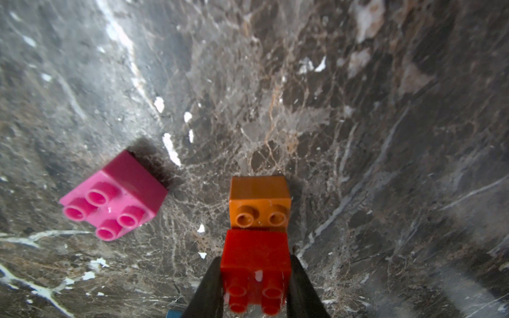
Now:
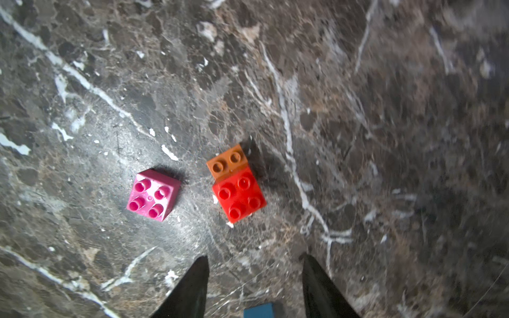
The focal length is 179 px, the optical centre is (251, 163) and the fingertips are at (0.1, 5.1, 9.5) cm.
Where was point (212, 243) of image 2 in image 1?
[169, 259]
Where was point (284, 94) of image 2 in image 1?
[366, 183]
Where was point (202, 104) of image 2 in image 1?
[266, 122]
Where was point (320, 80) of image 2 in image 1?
[410, 194]
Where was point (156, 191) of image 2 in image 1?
[124, 208]
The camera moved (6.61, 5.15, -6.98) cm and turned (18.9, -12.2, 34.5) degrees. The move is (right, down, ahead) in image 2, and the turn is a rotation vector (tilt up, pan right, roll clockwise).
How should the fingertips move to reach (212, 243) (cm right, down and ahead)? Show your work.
Match in image 1: (169, 259)
Lens distortion: small
Corrected for the turn = (169, 259) rotated by (-18.9, 12.2, -34.5) degrees = (297, 376)
Shift in y = 376 − 243 = 133 px
Pixels from centre = 376 − 163 = 213 px
Depth = (focal length × move down − pixels from centre × move ahead) ÷ shift = (179 × 5.15 − 213 × (-6.98)) ÷ 133 = (921.85 − (-1486.74)) ÷ 133 = 2408.59 ÷ 133 = 18.1 cm
Right of the camera ≈ -4.0 cm
Down from the camera ≈ 7.6 cm
From the fingertips = (right, down, depth) − fingertips = (-4.0, 7.6, 18.1) − (0.1, 5.1, 9.5) = (-4.1, 2.5, 8.6) cm
Between the fingers? no
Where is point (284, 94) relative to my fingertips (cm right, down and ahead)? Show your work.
Match in image 1: (366, 183)
Lens distortion: small
Corrected for the turn = (366, 183) rotated by (-18.9, 12.2, -34.5) degrees = (440, 152)
Shift in x = 440 − 284 = 156 px
Pixels from centre = 440 − 251 = 189 px
Depth = (focal length × move right − pixels from centre × move ahead) ÷ shift = (179 × 6.61 − 189 × (-6.98)) ÷ 156 = (1183.19 − (-1319.22)) ÷ 156 = 2502.41 ÷ 156 = 16.0 cm
Right of the camera ≈ 3.0 cm
Down from the camera ≈ -5.7 cm
From the fingertips = (right, down, depth) − fingertips = (3.0, -5.7, 16.0) − (0.1, 5.1, 9.5) = (2.9, -10.8, 6.5) cm
Between the fingers? no
